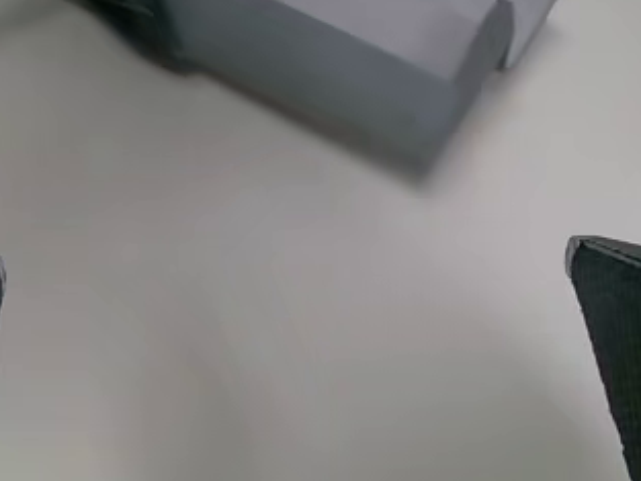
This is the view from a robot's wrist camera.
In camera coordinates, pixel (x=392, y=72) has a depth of 24.1cm.
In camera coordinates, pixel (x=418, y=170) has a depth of 25.5cm.
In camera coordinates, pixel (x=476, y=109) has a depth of 27.7cm.
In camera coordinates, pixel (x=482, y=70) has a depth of 26.0cm.
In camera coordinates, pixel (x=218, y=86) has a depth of 26.0cm.
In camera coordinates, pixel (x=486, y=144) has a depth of 26.8cm.
